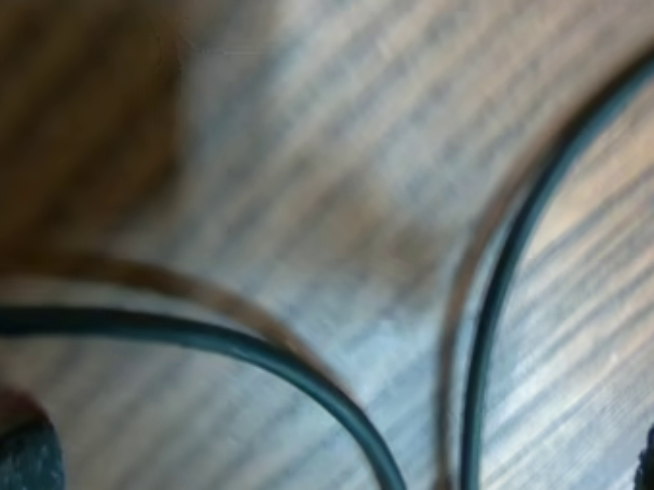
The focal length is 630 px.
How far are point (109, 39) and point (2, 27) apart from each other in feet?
0.038

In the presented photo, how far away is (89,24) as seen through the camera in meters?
0.077

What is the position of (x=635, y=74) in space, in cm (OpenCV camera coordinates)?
(5.5, -3.0, 10.8)

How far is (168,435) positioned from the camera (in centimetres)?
10.4

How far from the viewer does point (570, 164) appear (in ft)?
0.364

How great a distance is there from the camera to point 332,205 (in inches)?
3.87

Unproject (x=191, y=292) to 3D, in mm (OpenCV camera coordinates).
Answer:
(-20, 7, 96)

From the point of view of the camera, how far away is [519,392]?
13.0 cm

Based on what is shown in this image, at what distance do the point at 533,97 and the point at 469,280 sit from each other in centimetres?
3.4

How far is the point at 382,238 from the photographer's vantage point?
0.104 m

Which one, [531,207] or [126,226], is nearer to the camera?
[126,226]

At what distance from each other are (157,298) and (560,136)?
0.073 meters

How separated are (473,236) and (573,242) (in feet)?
0.077

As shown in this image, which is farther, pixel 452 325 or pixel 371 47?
pixel 452 325

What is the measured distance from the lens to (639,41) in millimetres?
106

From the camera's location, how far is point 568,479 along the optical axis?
14.8 cm

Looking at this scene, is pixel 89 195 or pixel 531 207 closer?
pixel 89 195

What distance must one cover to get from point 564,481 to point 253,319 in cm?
9.4

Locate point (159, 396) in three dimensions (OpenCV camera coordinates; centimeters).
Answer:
(-2.7, 2.4, 10.1)

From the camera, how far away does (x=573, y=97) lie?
106mm

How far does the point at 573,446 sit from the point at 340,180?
0.303 ft
